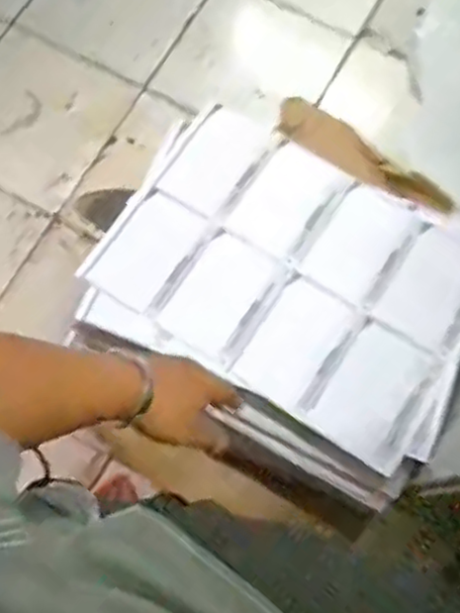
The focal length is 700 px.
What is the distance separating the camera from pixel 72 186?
3.900 ft

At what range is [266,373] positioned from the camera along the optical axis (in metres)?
0.82

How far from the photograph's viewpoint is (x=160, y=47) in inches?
48.73

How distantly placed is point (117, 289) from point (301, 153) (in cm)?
29.3

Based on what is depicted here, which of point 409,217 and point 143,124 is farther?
point 143,124

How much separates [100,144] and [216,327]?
20.40 inches

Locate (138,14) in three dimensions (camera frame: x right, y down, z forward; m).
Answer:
(-0.165, -0.528, 1.246)

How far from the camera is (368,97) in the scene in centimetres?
122.5

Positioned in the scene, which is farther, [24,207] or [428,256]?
[24,207]

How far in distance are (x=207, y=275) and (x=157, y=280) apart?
0.199ft

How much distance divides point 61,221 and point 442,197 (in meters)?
0.63

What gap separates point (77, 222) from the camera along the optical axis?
1158 mm

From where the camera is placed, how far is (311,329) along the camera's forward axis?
83.6cm

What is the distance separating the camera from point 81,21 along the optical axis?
124.2 cm

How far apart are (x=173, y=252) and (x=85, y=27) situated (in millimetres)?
610

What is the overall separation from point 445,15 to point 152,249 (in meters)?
0.76

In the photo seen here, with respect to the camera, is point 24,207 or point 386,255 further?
point 24,207

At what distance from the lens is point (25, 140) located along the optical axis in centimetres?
120.3

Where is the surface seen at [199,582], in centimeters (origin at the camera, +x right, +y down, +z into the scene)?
(-2.1, 18.5, 47.3)

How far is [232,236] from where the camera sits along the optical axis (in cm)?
86.2

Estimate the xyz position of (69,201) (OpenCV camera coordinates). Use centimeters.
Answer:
(-26.8, -17.6, 115.8)
